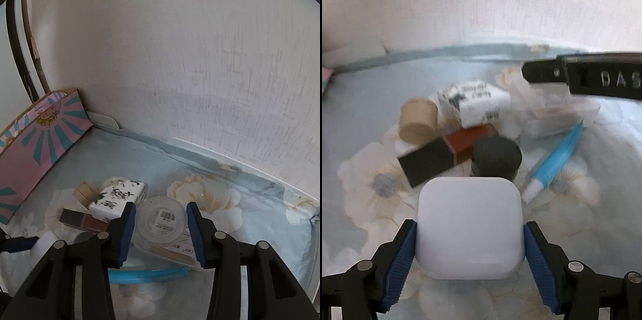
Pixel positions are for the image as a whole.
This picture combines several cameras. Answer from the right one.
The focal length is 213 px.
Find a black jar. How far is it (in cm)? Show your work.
Pixel: (496, 160)
Edge pixels: (471, 152), (521, 160)
Size in pixels = √((521 - 471)² + (160 - 152)²) = 51 px
True size ≈ 4.0 cm
Distance = focal length · true size / size in pixels = 213 · 4.0 / 51 = 16.7 cm
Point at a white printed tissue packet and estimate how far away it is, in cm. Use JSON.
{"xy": [474, 104], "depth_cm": 18.1}
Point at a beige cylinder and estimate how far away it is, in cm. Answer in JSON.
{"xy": [418, 121], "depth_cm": 18.4}
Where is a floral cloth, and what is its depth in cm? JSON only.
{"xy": [627, 201], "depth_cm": 16.6}
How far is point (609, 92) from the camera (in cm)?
9.3
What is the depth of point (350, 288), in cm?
6.1
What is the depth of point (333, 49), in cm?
22.0
